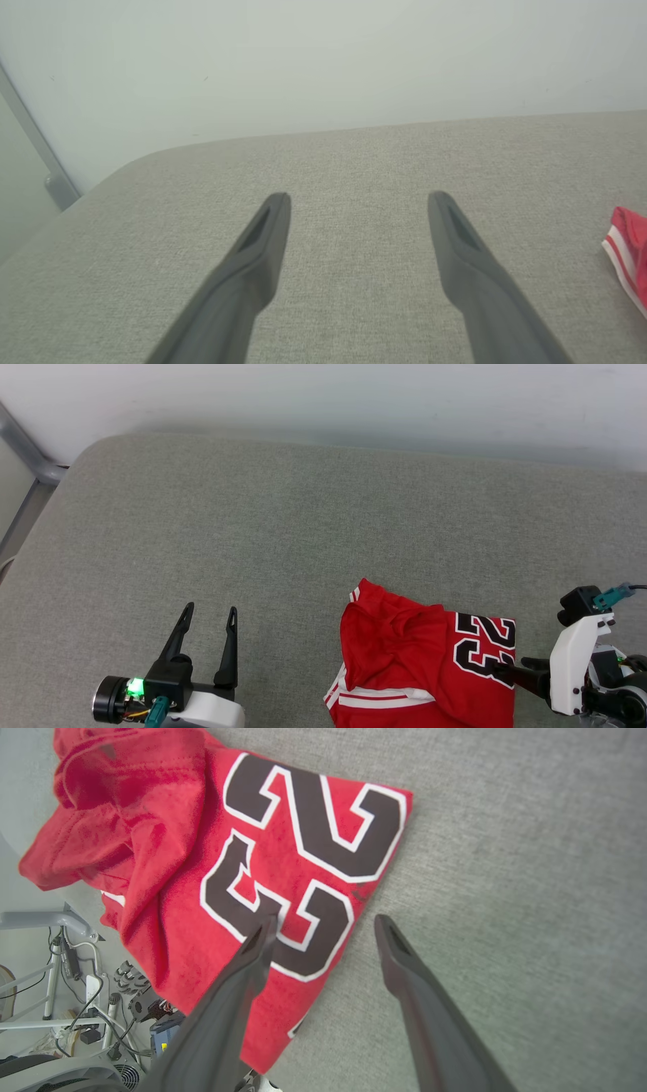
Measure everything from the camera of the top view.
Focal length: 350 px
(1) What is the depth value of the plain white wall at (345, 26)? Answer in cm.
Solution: 58 centimeters
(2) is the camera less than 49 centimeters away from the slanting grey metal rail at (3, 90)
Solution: no
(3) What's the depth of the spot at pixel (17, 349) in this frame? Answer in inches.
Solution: 10 inches
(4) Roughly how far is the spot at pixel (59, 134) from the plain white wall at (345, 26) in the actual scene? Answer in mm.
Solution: 665 millimeters
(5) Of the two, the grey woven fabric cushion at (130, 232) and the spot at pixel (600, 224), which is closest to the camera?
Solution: the spot at pixel (600, 224)
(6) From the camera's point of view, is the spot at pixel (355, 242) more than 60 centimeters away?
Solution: no
